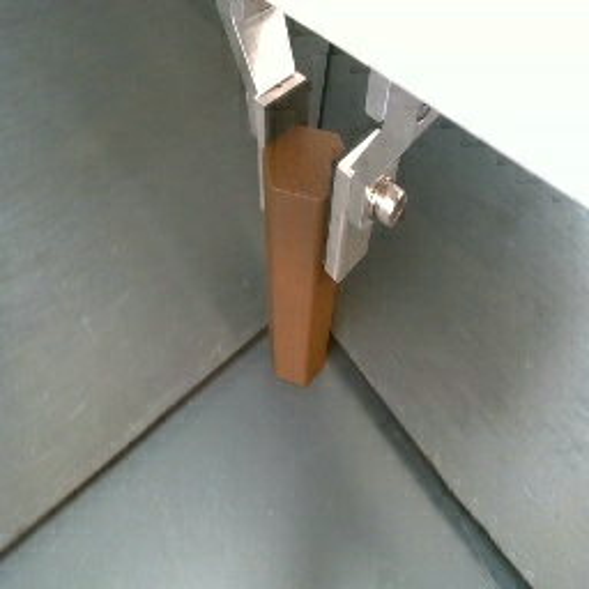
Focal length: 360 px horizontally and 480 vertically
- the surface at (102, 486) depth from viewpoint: 0.17 m
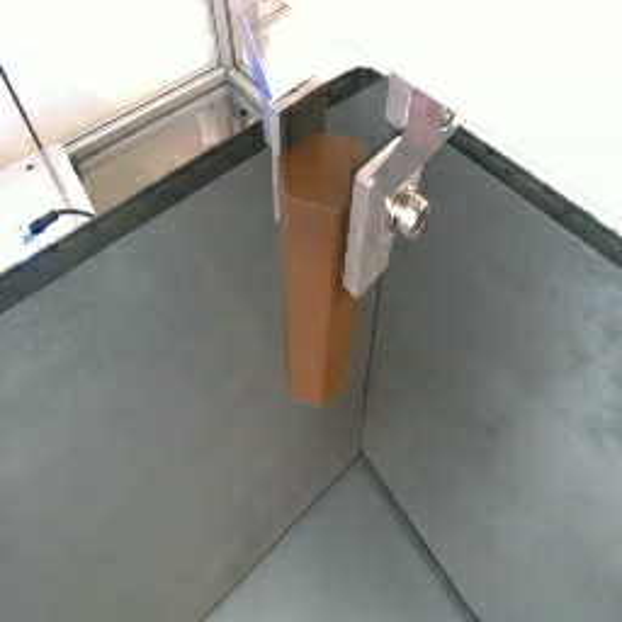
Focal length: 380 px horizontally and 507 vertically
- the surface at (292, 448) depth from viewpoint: 0.31 m
